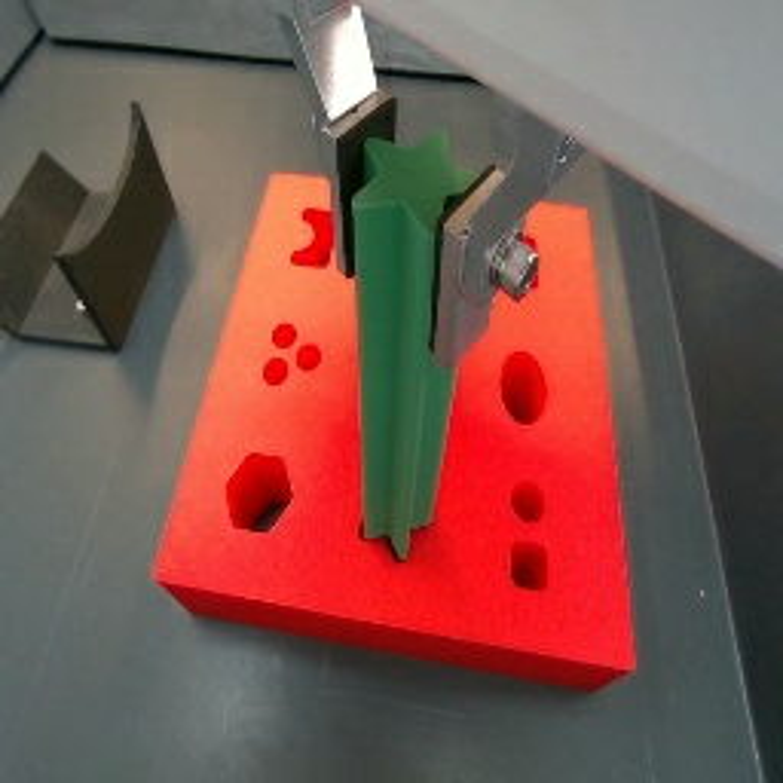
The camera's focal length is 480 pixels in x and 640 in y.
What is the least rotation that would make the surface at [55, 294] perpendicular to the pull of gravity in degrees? around 3°
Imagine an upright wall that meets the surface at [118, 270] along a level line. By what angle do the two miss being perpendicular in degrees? around 89°
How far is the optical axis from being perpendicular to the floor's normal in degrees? around 58°
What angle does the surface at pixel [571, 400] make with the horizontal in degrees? around 1°
